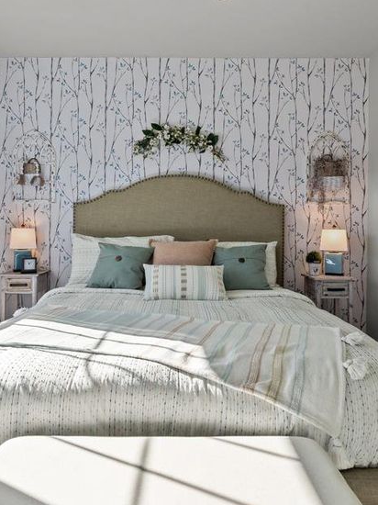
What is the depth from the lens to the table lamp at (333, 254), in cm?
388.5
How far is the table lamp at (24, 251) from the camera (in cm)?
398.8
